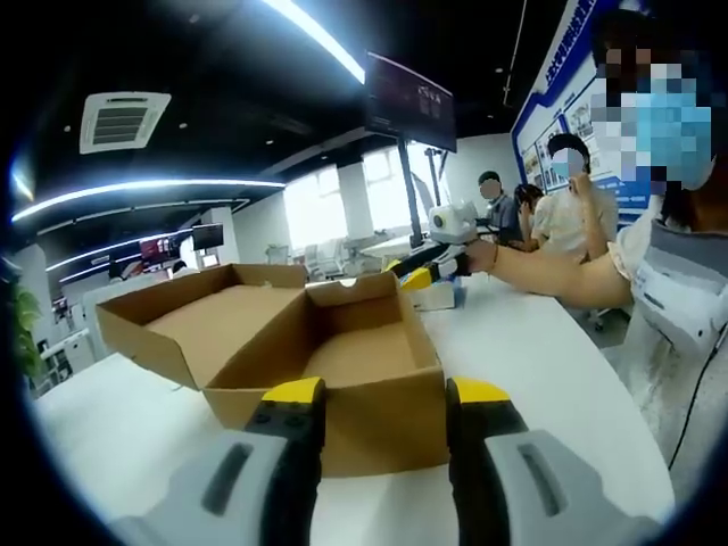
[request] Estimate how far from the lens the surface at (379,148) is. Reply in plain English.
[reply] Seen from the camera, the surface at (379,148) lies at a depth of 4.17m.
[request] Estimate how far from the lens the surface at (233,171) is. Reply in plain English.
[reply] Seen from the camera, the surface at (233,171) lies at a depth of 3.50m.
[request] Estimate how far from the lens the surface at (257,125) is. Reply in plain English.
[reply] Seen from the camera, the surface at (257,125) lies at a depth of 2.43m.
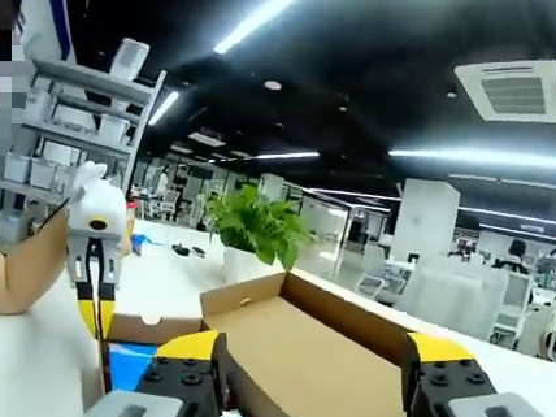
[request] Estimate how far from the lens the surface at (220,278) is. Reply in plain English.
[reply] Seen from the camera, the surface at (220,278) lies at a depth of 0.90m.
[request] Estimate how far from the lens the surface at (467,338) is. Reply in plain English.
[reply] Seen from the camera, the surface at (467,338) lies at a depth of 0.67m.
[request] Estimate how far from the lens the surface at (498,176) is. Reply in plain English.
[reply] Seen from the camera, the surface at (498,176) lies at a depth of 3.32m.
